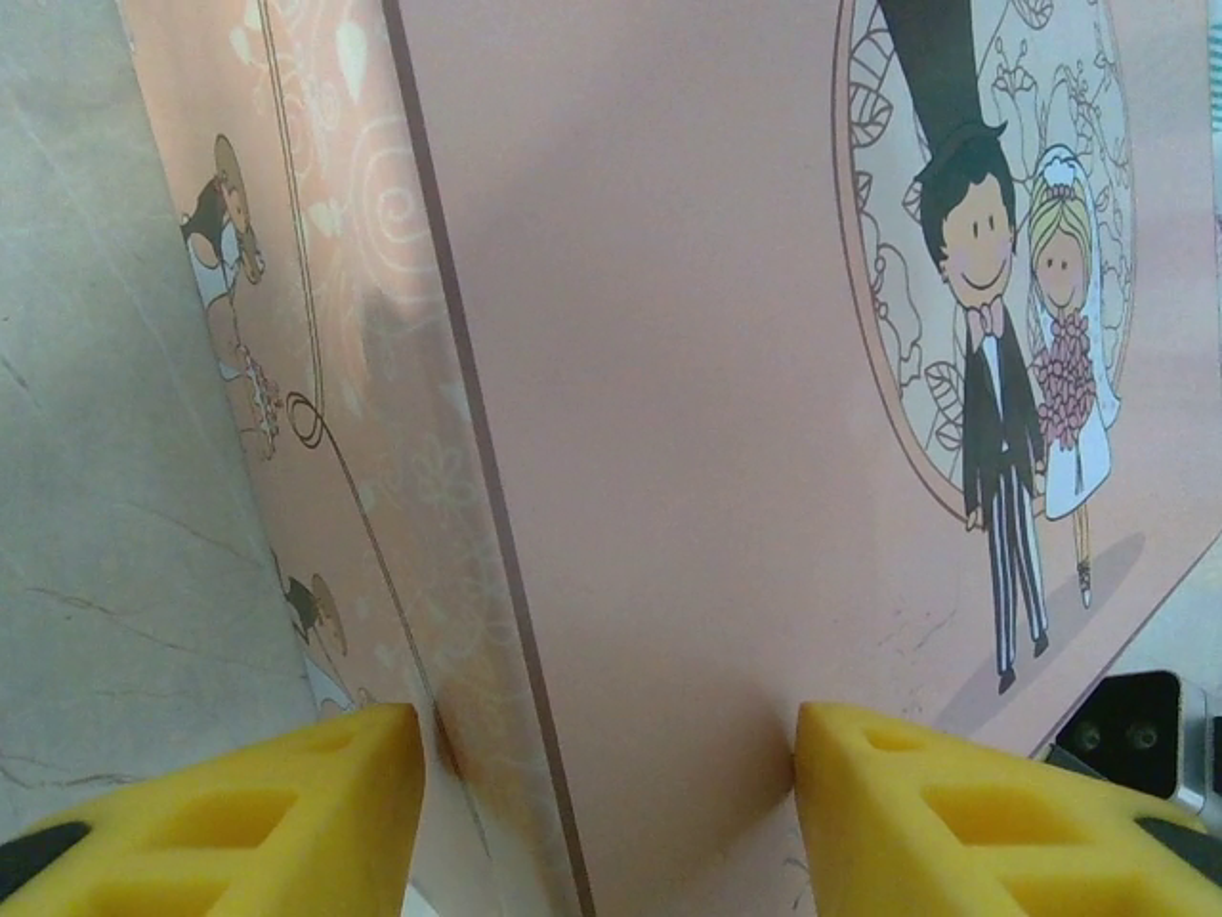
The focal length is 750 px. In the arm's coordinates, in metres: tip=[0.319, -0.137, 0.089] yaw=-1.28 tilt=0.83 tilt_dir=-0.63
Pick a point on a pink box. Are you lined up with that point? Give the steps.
Pink box: pixel (648, 383)
Going straight down, the gripper lands at: (606, 744)
Gap right in the picture ≈ -0.005 m (measured parallel to the ground, though from here the point appears right of the landing spot)
Gap up in the picture ≈ 0.043 m
Picture right, in the arm's axes = (cos(yaw), sin(yaw)) = (cos(-1.28), sin(-1.28)) = (0.287, -0.958)
Picture up, in the arm's axes = (-sin(yaw), cos(yaw)) = (0.958, 0.287)
Move = gap right * picture right + gap up * picture up = -0.005 * (0.287, -0.958) + 0.043 * (0.958, 0.287) = (0.040, 0.017) m
Target = tip + move = (0.319, -0.137) + (0.040, 0.017) = (0.359, -0.120) m
Distance to move = sqrt(0.040^2 + 0.017^2) = 0.043 m
Lined up (within 0.02 m)? 0.043 >= 0.02, so no
